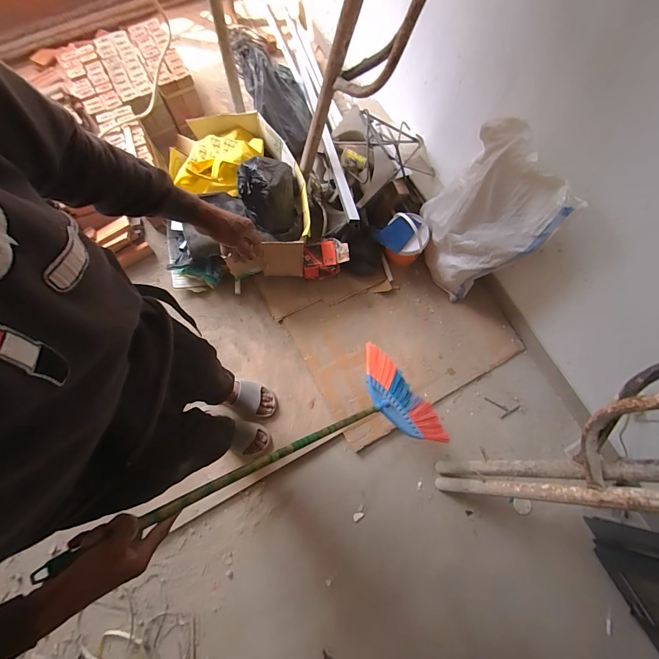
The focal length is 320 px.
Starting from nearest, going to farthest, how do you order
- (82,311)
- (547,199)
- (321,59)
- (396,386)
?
(82,311) < (547,199) < (396,386) < (321,59)

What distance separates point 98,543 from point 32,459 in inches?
11.48

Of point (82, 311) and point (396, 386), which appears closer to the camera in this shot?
point (82, 311)

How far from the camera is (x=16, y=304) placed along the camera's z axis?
7.05 inches

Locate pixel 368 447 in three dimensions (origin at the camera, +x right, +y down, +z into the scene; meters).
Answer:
(0.141, 0.422, 1.157)

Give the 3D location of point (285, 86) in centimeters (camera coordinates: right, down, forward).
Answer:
(-17.4, -97.2, 129.2)

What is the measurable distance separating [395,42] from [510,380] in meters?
1.11

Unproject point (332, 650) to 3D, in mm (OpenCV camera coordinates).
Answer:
(11, 993, 1000)

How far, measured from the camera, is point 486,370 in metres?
1.23

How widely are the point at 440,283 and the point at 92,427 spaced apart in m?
1.18

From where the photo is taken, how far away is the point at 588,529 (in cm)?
108.6

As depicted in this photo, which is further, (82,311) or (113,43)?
(113,43)

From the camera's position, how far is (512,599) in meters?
1.08

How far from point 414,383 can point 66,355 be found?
44.22 inches

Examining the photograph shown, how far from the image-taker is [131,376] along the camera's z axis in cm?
36.0

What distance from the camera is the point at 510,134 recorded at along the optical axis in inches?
30.08

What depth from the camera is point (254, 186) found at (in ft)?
3.46

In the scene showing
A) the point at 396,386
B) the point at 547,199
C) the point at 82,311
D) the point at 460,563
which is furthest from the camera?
the point at 460,563

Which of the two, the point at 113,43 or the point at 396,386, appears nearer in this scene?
the point at 396,386

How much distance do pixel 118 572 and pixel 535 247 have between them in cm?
107.8

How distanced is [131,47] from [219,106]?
0.36 meters

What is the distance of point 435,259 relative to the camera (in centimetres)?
119.1

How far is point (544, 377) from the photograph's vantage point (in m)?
1.23
